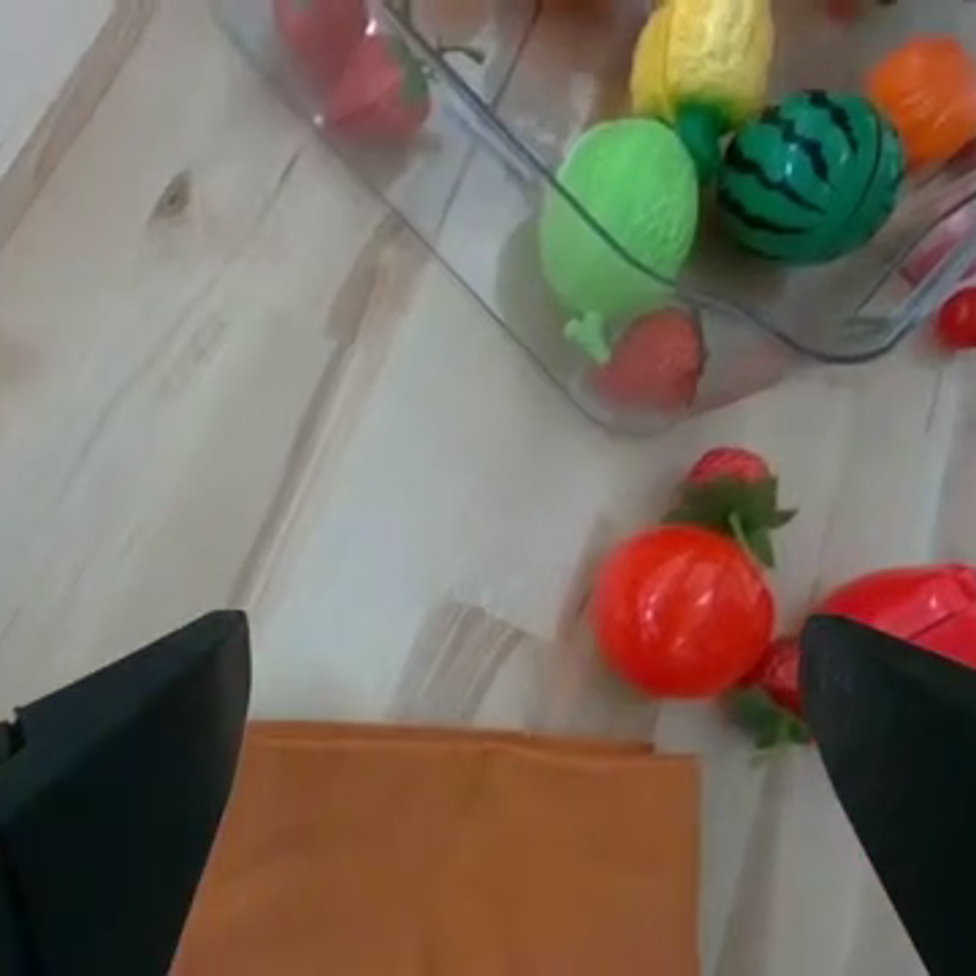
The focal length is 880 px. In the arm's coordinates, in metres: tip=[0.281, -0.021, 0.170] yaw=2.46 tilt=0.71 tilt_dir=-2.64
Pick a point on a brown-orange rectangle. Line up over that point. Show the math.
Brown-orange rectangle: at (443, 858)
Where the gripper would land: (315, 716)
Offset right in the picture ≈ 0.039 m
Offset up in the picture ≈ -0.040 m
Picture right, in the arm's axes = (cos(yaw), sin(yaw)) = (cos(2.46), sin(2.46)) = (-0.777, 0.630)
Picture up, in the arm's axes = (-sin(yaw), cos(yaw)) = (-0.630, -0.777)
Move = offset right × picture right + offset up × picture up = 0.039 × (-0.777, 0.630) + (-0.040) × (-0.630, -0.777) = (-0.005, 0.056) m
Goal = tip + move = (0.281, -0.021) + (-0.005, 0.056) = (0.276, 0.035) m
Length of the move = √((-0.005)² + 0.056²) = 0.056 m
Lined up before the move (within 0.02 m)? 0.056 ≥ 0.02, so no
